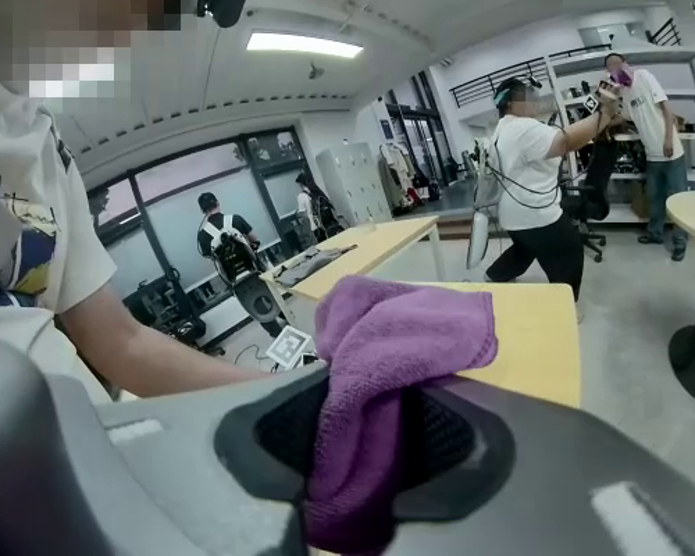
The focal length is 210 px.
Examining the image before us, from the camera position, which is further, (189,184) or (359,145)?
(359,145)

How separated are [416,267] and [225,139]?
327.2 centimetres

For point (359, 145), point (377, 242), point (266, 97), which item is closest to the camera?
point (377, 242)

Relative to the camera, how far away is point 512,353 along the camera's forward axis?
0.31 metres

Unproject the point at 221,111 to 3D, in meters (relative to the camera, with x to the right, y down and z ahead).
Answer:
(-1.718, -2.165, 2.127)

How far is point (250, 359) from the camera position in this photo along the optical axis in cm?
200.0

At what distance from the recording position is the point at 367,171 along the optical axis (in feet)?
10.58

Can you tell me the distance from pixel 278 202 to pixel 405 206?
2.45 metres

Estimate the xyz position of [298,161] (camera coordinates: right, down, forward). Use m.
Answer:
(-0.865, -1.962, 3.257)

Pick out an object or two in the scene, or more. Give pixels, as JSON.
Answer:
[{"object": "cloth", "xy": [388, 357]}]

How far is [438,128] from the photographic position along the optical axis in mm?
5612

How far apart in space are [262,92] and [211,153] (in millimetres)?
1108

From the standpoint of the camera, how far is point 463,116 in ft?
19.50

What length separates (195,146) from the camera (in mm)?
2334

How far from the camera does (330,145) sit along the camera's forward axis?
3.23 m

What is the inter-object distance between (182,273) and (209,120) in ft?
6.68

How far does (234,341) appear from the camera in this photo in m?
2.46

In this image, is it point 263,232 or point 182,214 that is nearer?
point 182,214
